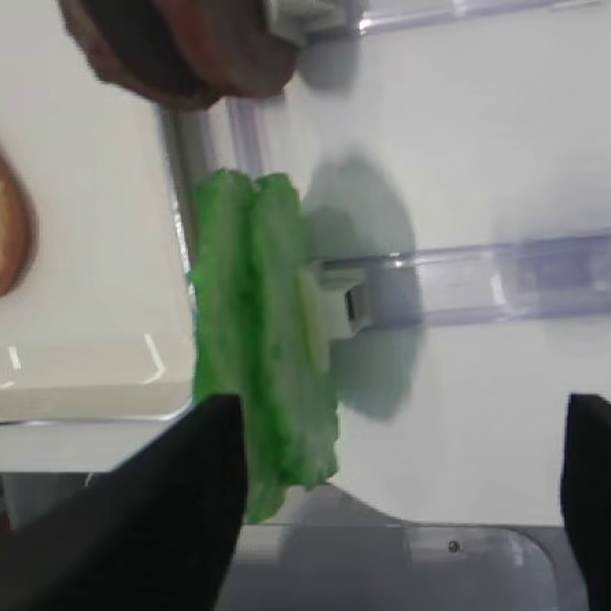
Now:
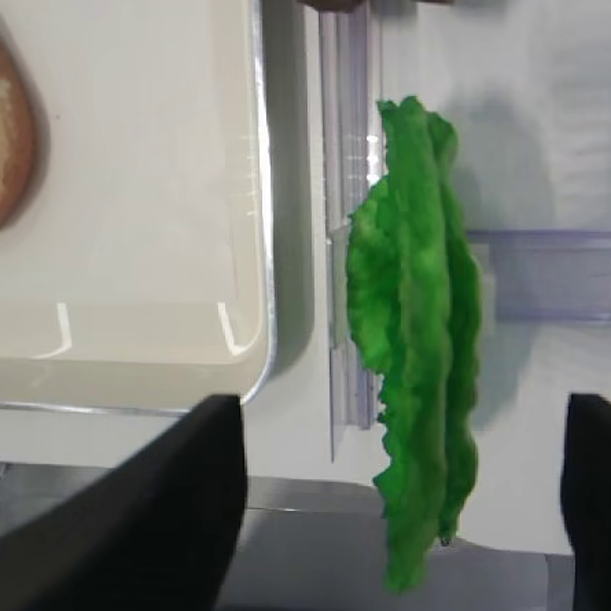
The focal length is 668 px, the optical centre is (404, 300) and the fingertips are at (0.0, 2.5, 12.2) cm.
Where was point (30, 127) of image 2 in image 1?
[22, 213]
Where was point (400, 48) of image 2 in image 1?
[279, 126]
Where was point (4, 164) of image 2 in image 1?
[3, 241]
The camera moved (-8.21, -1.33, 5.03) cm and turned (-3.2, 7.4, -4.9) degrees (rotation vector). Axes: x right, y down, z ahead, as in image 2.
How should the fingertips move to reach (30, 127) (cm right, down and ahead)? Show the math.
Match in image 1: (22, 213)
Lens distortion: small
With the camera's turn undone = (22, 213) rotated by (3.2, -7.4, 4.9) degrees = (-96, 126)
Parallax in x = -96 - 30 = -126 px
Pixels from centre = -96 - 404 = -500 px
Depth = (focal length * move right - pixels from centre * move ahead) / parallax = (668 * (-8.21) - (-500) * 5.03) / (-126) = (-5484.28 - (-2515)) / (-126) = -2969.28 / (-126) = 23.6 cm
Right of the camera ≈ -13.1 cm
Down from the camera ≈ -6.0 cm
From the fingertips = (right, down, depth) - fingertips = (-13.1, -6.0, 23.6) - (0.0, 2.5, 12.2) = (-13.1, -8.5, 11.4) cm
If I closed now, would that point be between the fingertips? no
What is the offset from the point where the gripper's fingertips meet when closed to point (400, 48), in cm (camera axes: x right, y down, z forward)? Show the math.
Match in image 1: (279, 126)
Lens distortion: small
With the camera's turn undone = (279, 126) rotated by (3.2, -7.4, 4.9) degrees = (202, 65)
Parallax in x = 202 - 400 = -198 px
Pixels from centre = 202 - 404 = -202 px
Depth = (focal length * move right - pixels from centre * move ahead) / parallax = (668 * (-8.21) - (-202) * 5.03) / (-198) = (-5484.28 - (-1016.06)) / (-198) = -4468.22 / (-198) = 22.6 cm
Right of the camera = (x - centre x) * depth / focal length = (400 - 404) * 22.6 / 668 = -0.1 cm
Down from the camera = (y - centre y) * depth / focal length = (48 - 300) * 22.6 / 668 = -8.5 cm
From the fingertips = (right, down, depth) - fingertips = (-0.1, -8.5, 22.6) - (0.0, 2.5, 12.2) = (-0.1, -11.0, 10.4) cm
If I closed now, would that point be between the fingertips? no
